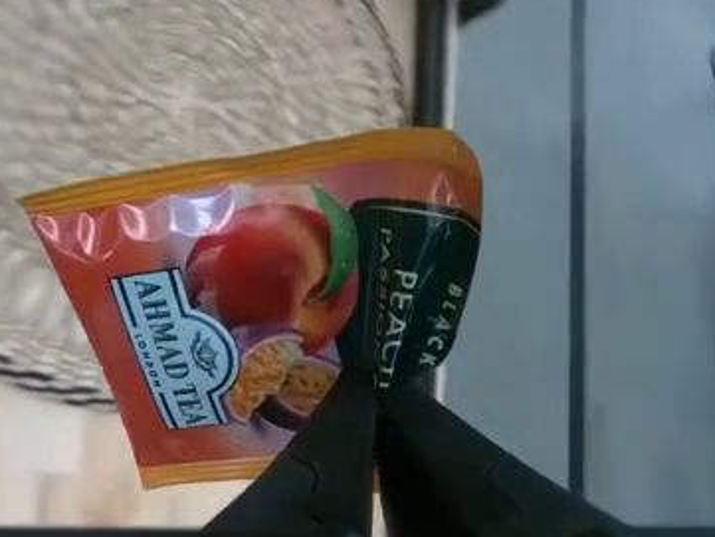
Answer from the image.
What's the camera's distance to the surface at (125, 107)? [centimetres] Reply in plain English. From the viewpoint of this photo, the surface at (125, 107) is 37.5 centimetres away.
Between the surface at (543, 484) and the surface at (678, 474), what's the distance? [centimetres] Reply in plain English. As the crow flies, the surface at (543, 484) to the surface at (678, 474) is 268.0 centimetres.
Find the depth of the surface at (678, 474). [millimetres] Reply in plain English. The camera sees the surface at (678, 474) at a depth of 2386 millimetres.
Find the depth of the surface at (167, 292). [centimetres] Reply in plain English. The camera sees the surface at (167, 292) at a depth of 11.0 centimetres.
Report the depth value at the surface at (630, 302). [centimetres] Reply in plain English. The distance between the lens and the surface at (630, 302) is 232.9 centimetres.
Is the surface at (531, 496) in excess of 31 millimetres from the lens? Yes
